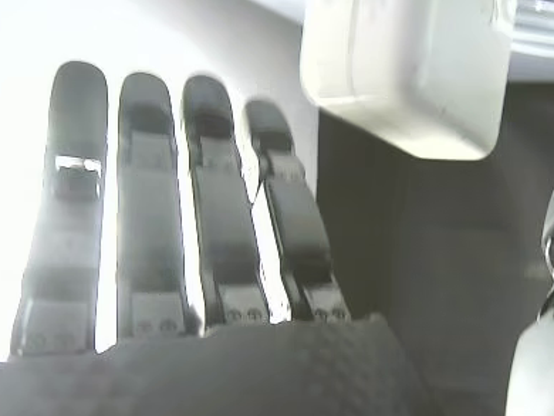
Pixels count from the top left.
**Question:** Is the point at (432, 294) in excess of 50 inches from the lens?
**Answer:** No.

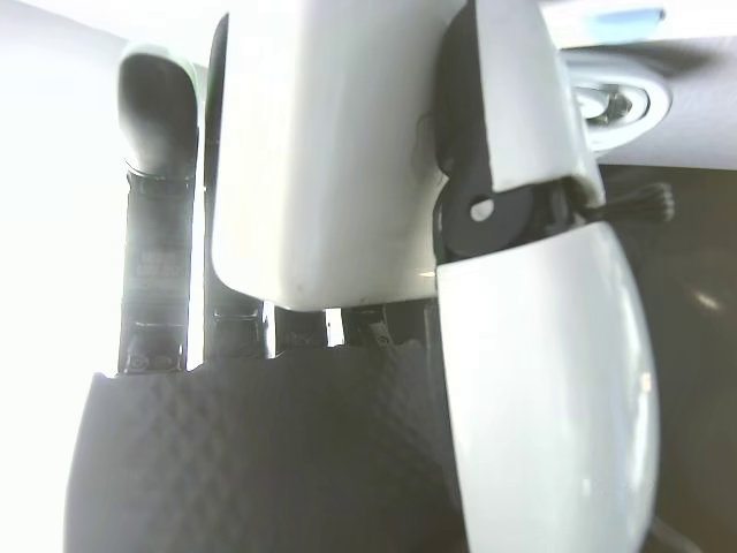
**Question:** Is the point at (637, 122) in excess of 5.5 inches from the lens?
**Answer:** Yes.

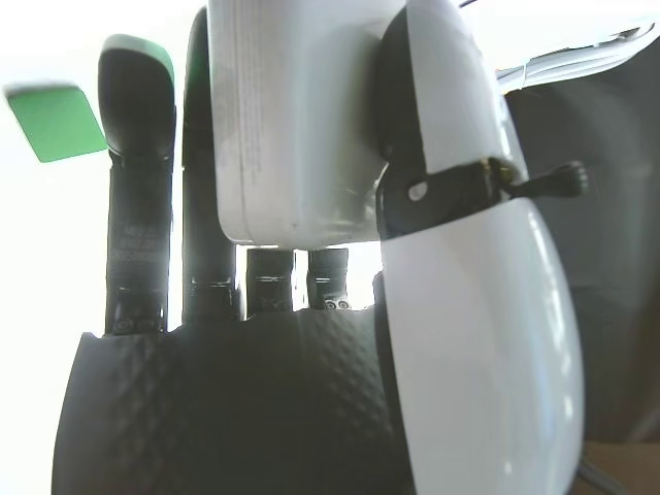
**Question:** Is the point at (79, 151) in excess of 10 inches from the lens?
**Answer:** No.

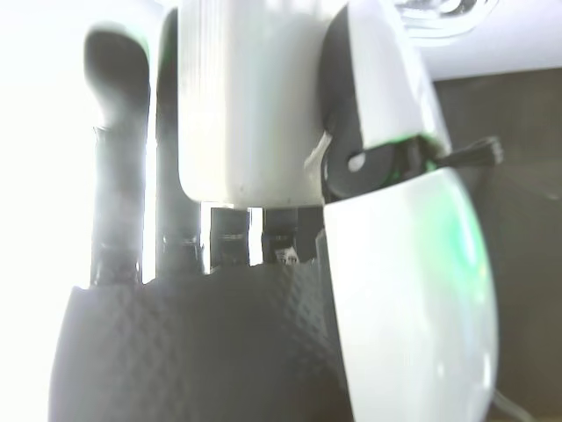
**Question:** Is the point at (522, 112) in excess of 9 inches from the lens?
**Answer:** Yes.

